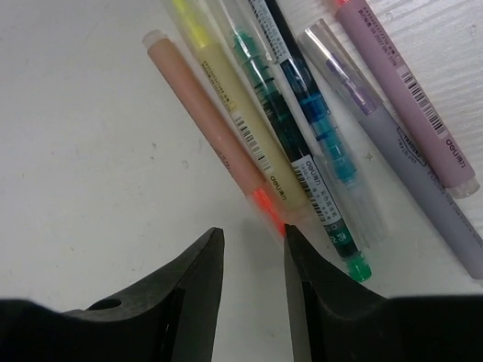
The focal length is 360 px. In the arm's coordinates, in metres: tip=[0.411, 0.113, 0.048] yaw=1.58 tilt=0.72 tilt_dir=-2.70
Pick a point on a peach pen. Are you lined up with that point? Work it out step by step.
Peach pen: at (211, 123)
Where the gripper would land if lowered straight down: (267, 221)
Gap right in the picture ≈ -0.024 m
Gap up in the picture ≈ 0.044 m
Picture right, in the arm's axes = (cos(yaw), sin(yaw)) = (cos(1.58), sin(1.58)) = (-0.009, 1.000)
Picture up, in the arm's axes = (-sin(yaw), cos(yaw)) = (-1.000, -0.009)
Move = gap right * picture right + gap up * picture up = -0.024 * (-0.009, 1.000) + 0.044 * (-1.000, -0.009) = (-0.044, -0.024) m
New position = tip + move = (0.411, 0.113) + (-0.044, -0.024) = (0.367, 0.089) m
Length of the move = sqrt((-0.044)^2 + (-0.024)^2) = 0.050 m
Lined up (within 0.02 m)? 0.050 >= 0.02, so no
